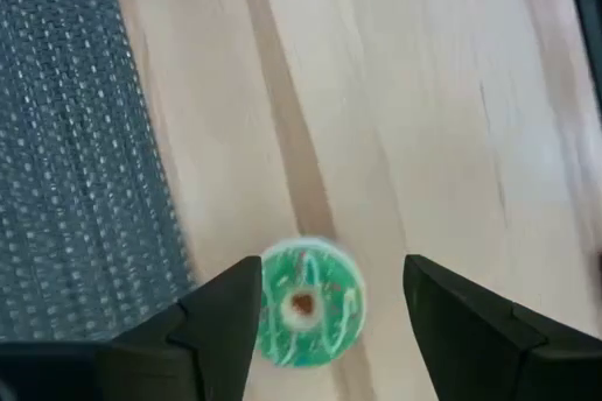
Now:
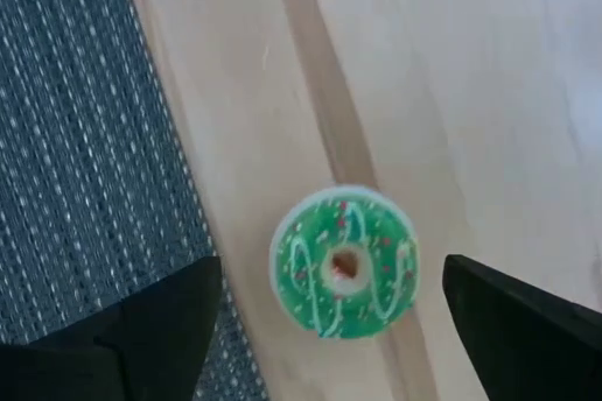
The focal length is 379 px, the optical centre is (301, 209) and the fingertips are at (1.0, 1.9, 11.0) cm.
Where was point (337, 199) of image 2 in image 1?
[296, 250]
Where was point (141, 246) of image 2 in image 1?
[129, 279]
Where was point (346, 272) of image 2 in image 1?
[303, 309]
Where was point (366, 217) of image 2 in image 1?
[320, 266]
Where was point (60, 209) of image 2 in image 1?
[61, 243]
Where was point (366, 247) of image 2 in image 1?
[319, 291]
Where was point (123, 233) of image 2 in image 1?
[114, 266]
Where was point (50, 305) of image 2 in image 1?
[46, 326]
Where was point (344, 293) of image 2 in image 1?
[300, 328]
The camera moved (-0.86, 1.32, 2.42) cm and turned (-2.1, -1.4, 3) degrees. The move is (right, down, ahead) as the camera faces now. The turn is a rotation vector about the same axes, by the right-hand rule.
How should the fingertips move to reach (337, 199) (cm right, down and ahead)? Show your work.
In image 1: (296, 250)
Lens distortion: small
Corrected for the turn = (296, 250) rotated by (2.1, 1.4, -3) degrees = (307, 236)
Disparity in y = 236 − 199 = 37 px
Pixels from centre = 236 − 209 = 27 px
Depth = (focal length × move down − pixels from centre × move ahead) / disparity = (379 × 1.32 − 27 × 2.42) / 37 = (500.28 − 65.34) / 37 = 434.94 / 37 = 11.8 cm
Right of the camera = (x − centre x) × depth / focal length = (337 − 301) × 11.8 / 379 = 1.1 cm
Down from the camera = (y − centre y) × depth / focal length = (199 − 209) × 11.8 / 379 = -0.3 cm
From the fingertips = (right, down, depth) − fingertips = (1.1, -0.3, 11.8) − (1.0, 1.9, 11.0) = (0.1, -2.2, 0.8) cm
Would closing now pinch that exact spot? no
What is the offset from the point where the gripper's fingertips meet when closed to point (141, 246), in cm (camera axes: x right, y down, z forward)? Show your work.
In image 1: (129, 279)
Lens distortion: small
Corrected for the turn = (129, 279) rotated by (2.1, 1.4, -3) degrees = (145, 273)
Disparity in y = 273 − 246 = 27 px
Pixels from centre = 273 − 209 = 64 px
Depth = (focal length × move down − pixels from centre × move ahead) / disparity = (379 × 1.32 − 64 × 2.42) / 27 = (500.28 − 154.88) / 27 = 345.4 / 27 = 12.8 cm
Right of the camera = (x − centre x) × depth / focal length = (141 − 301) × 12.8 / 379 = -5.4 cm
Down from the camera = (y − centre y) × depth / focal length = (246 − 209) × 12.8 / 379 = 1.2 cm
From the fingertips = (right, down, depth) − fingertips = (-5.4, 1.2, 12.8) − (1.0, 1.9, 11.0) = (-6.4, -0.7, 1.8) cm
Would closing now pinch that exact spot? no
